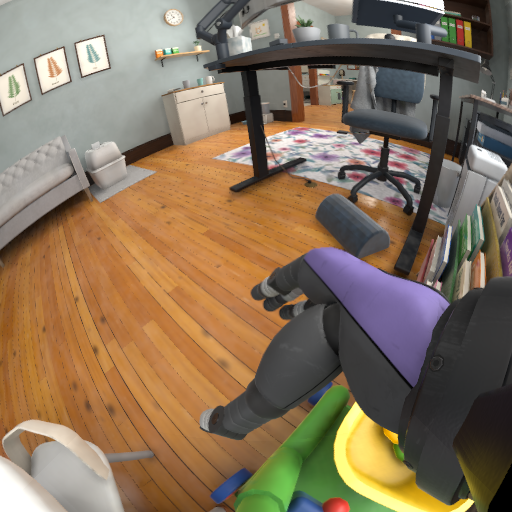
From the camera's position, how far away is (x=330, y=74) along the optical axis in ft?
16.412

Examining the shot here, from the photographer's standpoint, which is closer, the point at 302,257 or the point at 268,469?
the point at 302,257

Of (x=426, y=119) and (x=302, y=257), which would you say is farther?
(x=426, y=119)

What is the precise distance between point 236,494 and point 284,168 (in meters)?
1.779

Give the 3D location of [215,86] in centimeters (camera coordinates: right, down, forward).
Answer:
(-57.3, -239.7, 270.1)

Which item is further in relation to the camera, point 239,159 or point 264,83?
point 264,83

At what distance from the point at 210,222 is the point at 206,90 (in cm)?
254.2

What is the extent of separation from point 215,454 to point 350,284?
648 millimetres

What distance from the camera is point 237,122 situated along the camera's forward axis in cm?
368.3

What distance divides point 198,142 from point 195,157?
75.8cm

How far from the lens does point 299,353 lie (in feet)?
0.252

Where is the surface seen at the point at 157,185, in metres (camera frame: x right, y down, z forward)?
(-0.846, -0.606, 1.842)

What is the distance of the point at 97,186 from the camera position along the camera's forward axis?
88.39 inches

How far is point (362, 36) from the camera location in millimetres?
3999

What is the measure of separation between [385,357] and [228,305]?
0.811 meters

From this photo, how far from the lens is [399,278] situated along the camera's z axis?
0.241 feet

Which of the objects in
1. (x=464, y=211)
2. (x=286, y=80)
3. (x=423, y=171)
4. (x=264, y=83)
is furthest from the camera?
(x=264, y=83)

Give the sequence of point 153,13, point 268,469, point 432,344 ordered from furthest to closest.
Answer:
point 153,13 > point 268,469 > point 432,344

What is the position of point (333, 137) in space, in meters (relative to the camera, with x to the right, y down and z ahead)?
(0.894, -1.367, 2.383)

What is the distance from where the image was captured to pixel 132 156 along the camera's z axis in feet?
8.737

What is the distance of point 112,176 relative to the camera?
81.07 inches

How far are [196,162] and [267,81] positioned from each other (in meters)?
2.239

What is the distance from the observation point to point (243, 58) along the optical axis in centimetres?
74.3
